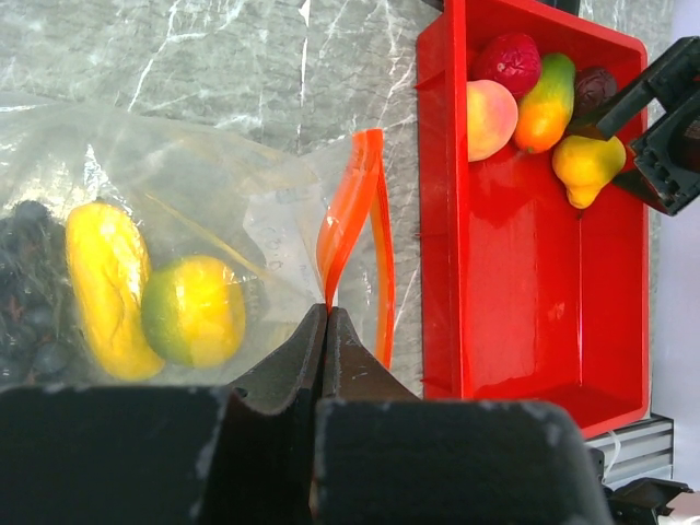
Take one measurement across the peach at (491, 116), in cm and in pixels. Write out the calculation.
Physical span ≈ 6.5 cm
Edges: (491, 81), (493, 153)
Span in the image = √((493 − 491)² + (153 − 81)²) = 72 px
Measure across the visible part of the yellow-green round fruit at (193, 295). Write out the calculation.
Physical span ≈ 7.1 cm
Edges: (193, 256), (193, 365)
Span in the image = 365 − 256 = 109 px
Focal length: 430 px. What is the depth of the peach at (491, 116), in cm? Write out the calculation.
Depth = focal length × physical span ÷ span in the image = 430 × 6.5 ÷ 72 = 38.8 cm
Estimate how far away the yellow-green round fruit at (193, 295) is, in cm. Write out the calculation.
Depth = focal length × physical span ÷ span in the image = 430 × 7.1 ÷ 109 = 28.0 cm
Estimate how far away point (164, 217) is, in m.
0.322
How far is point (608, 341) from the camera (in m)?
0.523
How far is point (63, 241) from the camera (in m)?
0.292
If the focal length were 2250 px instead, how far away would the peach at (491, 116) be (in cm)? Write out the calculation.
Depth = focal length × physical span ÷ span in the image = 2250 × 6.5 ÷ 72 = 203.1 cm
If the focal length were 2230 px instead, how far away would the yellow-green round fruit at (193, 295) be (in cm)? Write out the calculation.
Depth = focal length × physical span ÷ span in the image = 2230 × 7.1 ÷ 109 = 145.3 cm
